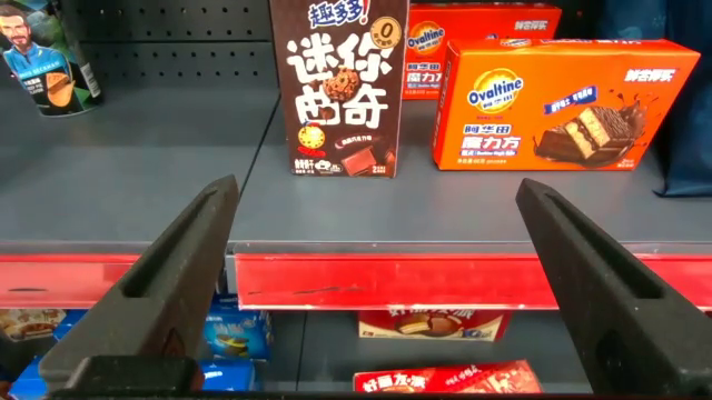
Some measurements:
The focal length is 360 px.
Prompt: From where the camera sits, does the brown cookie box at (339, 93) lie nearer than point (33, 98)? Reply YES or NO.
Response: YES.

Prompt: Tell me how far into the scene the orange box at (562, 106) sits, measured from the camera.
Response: 28.1 cm.

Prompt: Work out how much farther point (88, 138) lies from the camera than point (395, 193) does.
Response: 7.4 cm.

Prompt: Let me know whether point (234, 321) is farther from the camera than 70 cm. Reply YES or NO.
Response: NO.

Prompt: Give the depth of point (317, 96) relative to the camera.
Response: 26.5 cm.

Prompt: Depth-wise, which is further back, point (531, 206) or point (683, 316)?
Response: Point (531, 206).

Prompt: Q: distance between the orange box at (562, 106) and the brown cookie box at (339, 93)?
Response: 17.3 cm.

